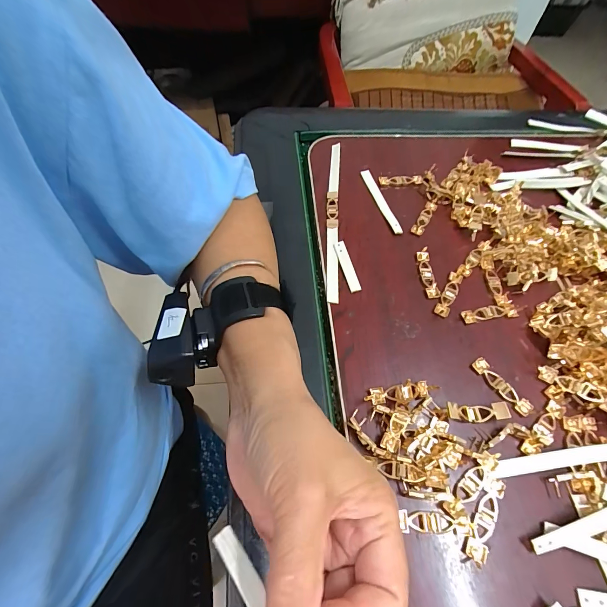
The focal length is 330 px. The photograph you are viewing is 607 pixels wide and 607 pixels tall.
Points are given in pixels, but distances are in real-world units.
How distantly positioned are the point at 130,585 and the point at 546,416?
37.6cm

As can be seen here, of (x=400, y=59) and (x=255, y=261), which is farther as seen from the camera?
(x=400, y=59)

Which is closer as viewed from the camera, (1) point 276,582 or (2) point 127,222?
(1) point 276,582

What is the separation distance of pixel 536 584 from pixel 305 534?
17.5cm

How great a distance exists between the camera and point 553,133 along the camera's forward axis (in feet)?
1.44

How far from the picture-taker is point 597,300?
27.4 centimetres

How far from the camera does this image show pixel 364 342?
0.28 metres

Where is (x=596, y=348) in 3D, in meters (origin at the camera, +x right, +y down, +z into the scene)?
(0.227, 0.035, 0.254)

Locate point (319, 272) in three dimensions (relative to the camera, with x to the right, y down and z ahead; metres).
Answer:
(0.015, -0.030, 0.313)

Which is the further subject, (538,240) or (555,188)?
(555,188)

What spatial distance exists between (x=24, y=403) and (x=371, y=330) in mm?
230

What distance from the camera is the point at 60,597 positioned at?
9.29 inches

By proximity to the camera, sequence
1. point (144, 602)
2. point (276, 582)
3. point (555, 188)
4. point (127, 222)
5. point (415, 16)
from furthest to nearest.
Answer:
point (415, 16) → point (555, 188) → point (144, 602) → point (127, 222) → point (276, 582)

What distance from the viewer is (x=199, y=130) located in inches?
9.98

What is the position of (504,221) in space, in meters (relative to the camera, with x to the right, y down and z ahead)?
(0.199, -0.082, 0.326)

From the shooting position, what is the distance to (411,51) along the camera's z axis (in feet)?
2.88

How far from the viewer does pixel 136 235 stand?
0.22 m

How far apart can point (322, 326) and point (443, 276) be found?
0.408 ft

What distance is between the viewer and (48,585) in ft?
0.73

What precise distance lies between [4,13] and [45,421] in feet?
0.58

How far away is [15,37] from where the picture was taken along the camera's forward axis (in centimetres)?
12.6

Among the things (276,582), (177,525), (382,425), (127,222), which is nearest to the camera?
(276,582)

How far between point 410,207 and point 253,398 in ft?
0.88
